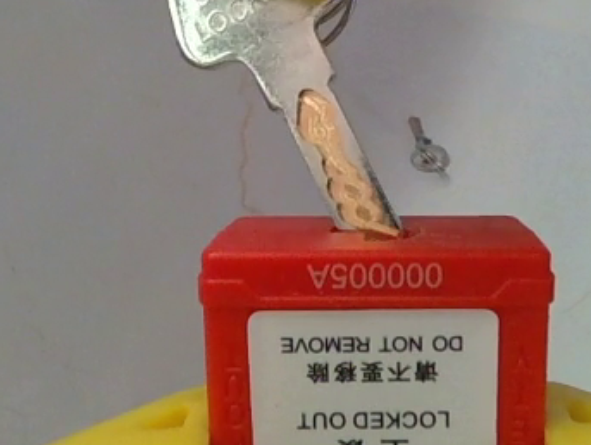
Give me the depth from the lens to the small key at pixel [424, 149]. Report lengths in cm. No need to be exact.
The depth is 30 centimetres.
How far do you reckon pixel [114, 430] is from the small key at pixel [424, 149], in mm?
About 236 millimetres.
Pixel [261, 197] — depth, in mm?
289 millimetres from the camera.
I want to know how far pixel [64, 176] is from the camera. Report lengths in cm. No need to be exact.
31 centimetres, roughly.
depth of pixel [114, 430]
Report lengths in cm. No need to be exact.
About 8 centimetres.
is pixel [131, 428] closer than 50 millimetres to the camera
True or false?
False
